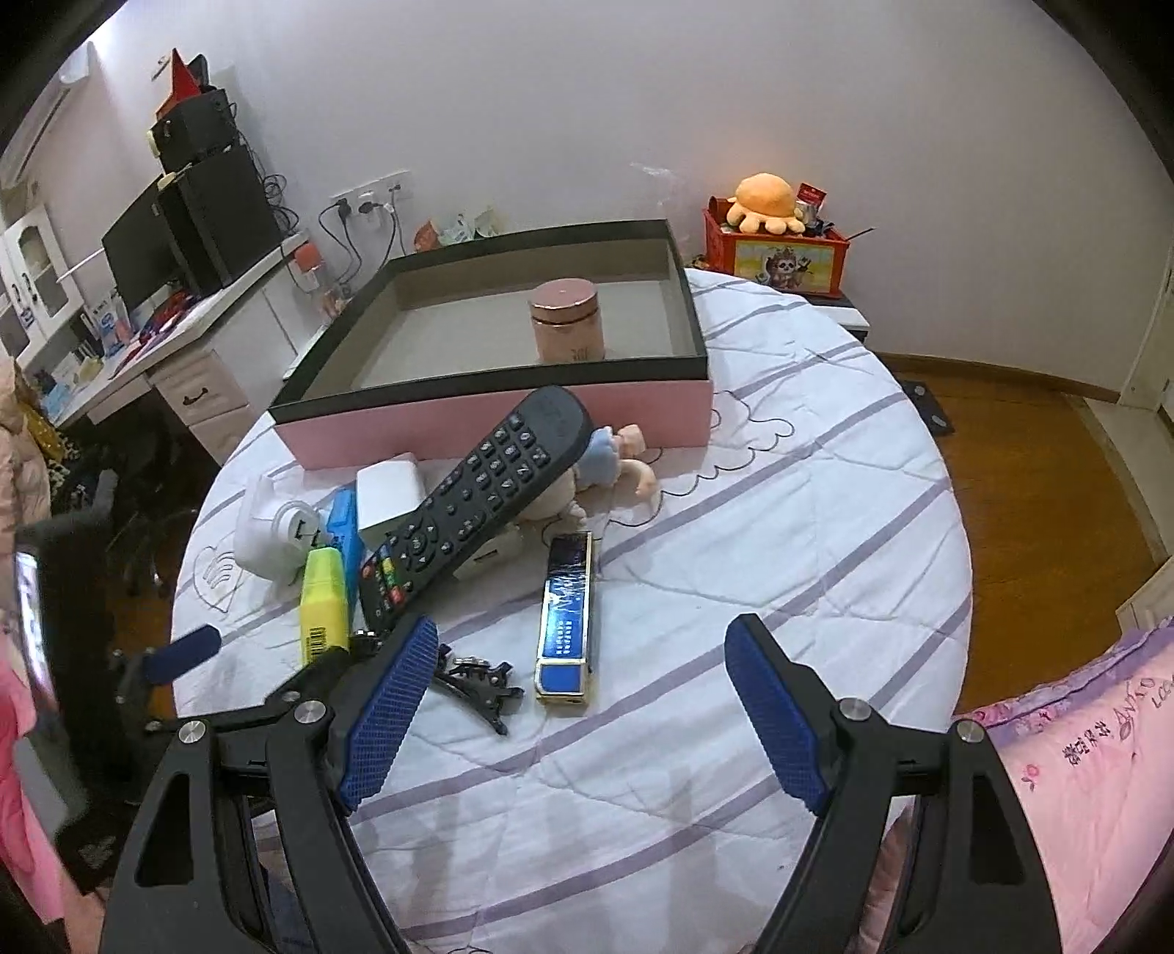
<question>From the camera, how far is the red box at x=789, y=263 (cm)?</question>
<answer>86.7 centimeters.</answer>
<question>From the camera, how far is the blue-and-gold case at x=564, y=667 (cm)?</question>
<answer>17.2 centimeters.</answer>
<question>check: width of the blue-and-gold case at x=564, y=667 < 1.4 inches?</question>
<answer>Yes.</answer>
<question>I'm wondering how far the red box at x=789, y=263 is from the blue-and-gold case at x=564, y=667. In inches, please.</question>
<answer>41.6 inches.</answer>
